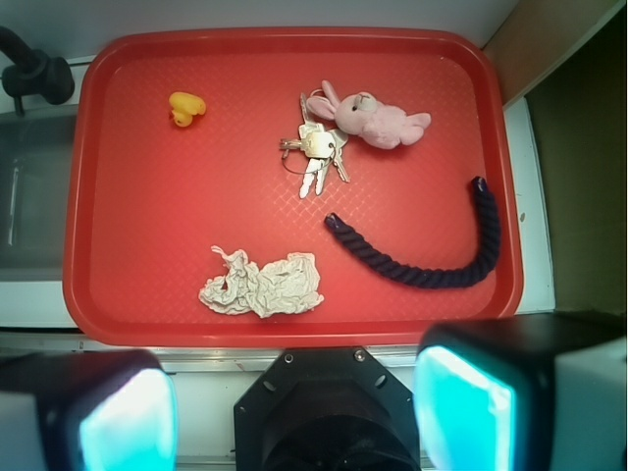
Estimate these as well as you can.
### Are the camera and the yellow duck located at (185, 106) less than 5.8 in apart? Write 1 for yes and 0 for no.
0

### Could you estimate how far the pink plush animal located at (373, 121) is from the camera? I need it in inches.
The depth is 10.7 in.

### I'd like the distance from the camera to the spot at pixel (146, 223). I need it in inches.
11.5 in or so.

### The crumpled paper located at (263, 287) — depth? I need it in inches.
Approximately 10.3 in.

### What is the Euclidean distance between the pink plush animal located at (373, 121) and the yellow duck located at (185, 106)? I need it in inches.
6.7 in

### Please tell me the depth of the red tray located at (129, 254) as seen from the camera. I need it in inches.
11.3 in from the camera.

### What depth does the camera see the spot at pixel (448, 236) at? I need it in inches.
Roughly 11.5 in.

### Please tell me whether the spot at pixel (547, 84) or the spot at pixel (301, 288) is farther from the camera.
Farther: the spot at pixel (547, 84)

